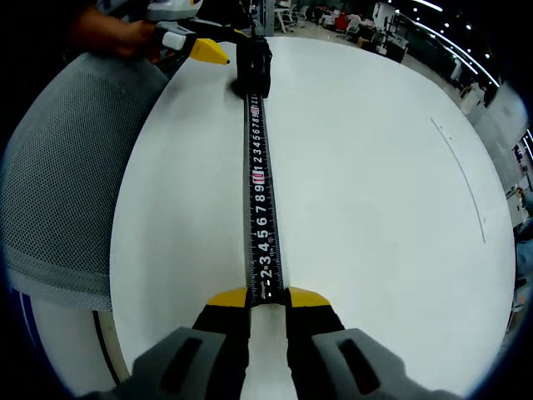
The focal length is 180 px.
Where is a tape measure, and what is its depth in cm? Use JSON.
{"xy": [263, 271], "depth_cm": 11.6}
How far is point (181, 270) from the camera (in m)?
0.131
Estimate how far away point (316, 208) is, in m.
0.154
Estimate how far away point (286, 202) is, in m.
0.156
